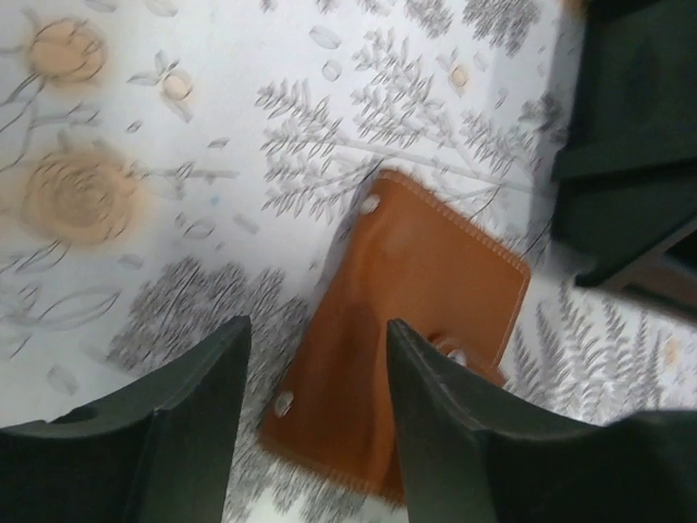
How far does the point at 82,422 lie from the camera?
65mm

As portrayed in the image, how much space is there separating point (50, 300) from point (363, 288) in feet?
0.302

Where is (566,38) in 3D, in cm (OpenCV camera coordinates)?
(10.6, -10.9, 23.4)

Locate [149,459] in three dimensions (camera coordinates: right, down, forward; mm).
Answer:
(-27, 27, 61)

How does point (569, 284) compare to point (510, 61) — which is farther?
point (569, 284)

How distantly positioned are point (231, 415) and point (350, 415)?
49 mm

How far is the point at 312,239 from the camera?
0.535 ft

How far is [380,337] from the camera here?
0.158 meters

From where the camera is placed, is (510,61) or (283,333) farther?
(510,61)

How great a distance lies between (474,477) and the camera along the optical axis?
0.205 feet

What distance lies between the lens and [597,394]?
0.250 meters

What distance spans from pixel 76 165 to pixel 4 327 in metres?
0.047

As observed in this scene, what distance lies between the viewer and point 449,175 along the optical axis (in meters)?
0.195

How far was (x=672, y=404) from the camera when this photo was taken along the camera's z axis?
0.288m

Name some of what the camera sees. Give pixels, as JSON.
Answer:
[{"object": "holder", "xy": [411, 312]}]

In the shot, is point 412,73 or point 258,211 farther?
point 412,73

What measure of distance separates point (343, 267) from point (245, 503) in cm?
8.5

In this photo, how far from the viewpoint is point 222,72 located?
0.146 m
